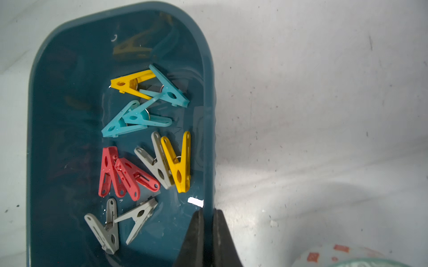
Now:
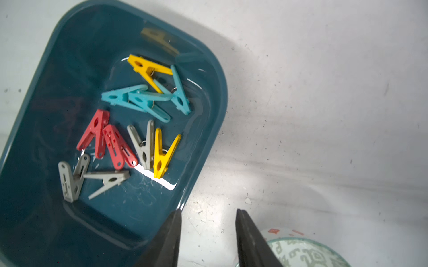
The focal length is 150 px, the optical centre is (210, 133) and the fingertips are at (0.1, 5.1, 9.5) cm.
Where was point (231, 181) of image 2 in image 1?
[247, 209]
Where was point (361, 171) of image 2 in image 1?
[383, 140]
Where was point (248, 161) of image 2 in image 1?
[256, 182]
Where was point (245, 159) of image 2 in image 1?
[252, 180]
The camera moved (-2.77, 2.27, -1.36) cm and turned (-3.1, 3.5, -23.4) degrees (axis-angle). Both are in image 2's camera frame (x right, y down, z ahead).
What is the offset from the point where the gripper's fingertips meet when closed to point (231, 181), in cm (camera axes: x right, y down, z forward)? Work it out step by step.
Same point in image 1: (247, 209)
Lens distortion: small, but non-square pixels can throw off triangulation
Estimated depth ~ 18.3 cm
Right of the camera ~ 2.6 cm
Down from the camera ~ 5.4 cm
Offset = (right, down, depth) - fingertips = (2.6, 5.4, 18.3) - (0.1, 5.1, 9.5) = (2.5, 0.3, 8.8) cm
Between the fingers? no
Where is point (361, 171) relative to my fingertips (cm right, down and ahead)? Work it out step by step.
Same point in image 1: (383, 140)
Lens distortion: small, but non-square pixels can throw off triangulation
Estimated depth ~ 17.4 cm
Right of the camera ~ 17.7 cm
Down from the camera ~ 4.2 cm
Offset = (right, down, depth) - fingertips = (17.7, 4.2, 17.4) - (0.1, 5.1, 9.5) = (17.6, -0.9, 7.9) cm
Between the fingers? no
